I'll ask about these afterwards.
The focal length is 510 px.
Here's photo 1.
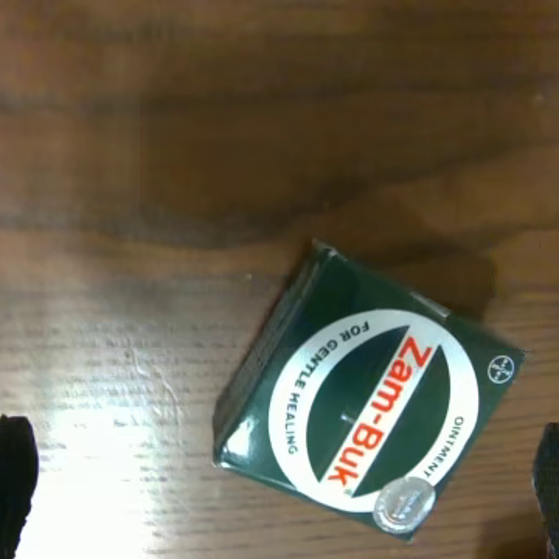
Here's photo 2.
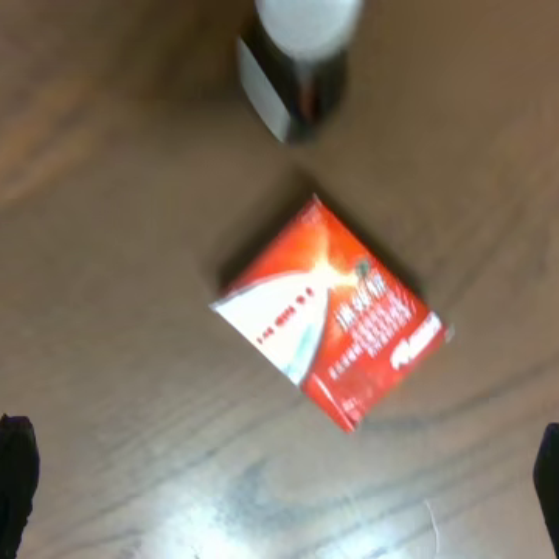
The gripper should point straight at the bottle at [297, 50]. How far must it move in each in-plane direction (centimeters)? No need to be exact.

right by 0; up by 7

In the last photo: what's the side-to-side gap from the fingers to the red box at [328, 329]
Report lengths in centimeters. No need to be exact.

right by 2

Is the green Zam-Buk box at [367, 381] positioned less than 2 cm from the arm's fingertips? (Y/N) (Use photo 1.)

N

